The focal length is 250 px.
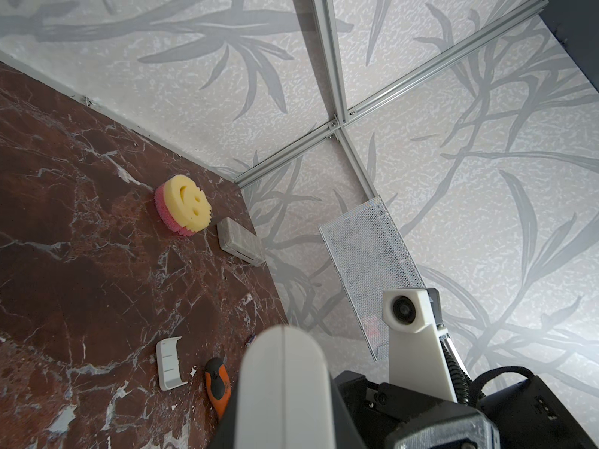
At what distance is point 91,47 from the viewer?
34.2cm

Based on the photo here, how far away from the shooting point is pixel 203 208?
47.8 centimetres

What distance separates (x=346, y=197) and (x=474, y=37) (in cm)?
53.2

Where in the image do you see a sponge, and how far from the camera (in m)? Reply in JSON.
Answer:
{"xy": [185, 208], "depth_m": 0.424}

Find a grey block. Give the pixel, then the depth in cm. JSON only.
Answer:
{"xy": [240, 242], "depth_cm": 57.8}

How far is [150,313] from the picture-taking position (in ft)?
1.059

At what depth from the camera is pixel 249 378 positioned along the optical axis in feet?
0.216

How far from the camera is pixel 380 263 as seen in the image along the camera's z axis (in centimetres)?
70.3

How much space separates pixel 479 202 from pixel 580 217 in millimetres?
210

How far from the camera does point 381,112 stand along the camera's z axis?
2.562 feet

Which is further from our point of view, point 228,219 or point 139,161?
point 228,219

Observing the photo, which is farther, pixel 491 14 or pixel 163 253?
pixel 491 14

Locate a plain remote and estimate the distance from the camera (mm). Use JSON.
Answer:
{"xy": [171, 363], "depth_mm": 315}

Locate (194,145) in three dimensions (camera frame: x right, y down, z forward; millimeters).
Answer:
(-265, -186, 623)

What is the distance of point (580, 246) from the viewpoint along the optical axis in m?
0.634

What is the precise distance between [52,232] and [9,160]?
0.078m

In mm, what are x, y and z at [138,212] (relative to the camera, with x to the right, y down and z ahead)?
(-246, -17, 374)

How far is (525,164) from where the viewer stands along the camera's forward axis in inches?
26.71

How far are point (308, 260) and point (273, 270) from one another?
121mm

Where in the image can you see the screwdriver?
[217, 382]

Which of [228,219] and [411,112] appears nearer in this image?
[228,219]
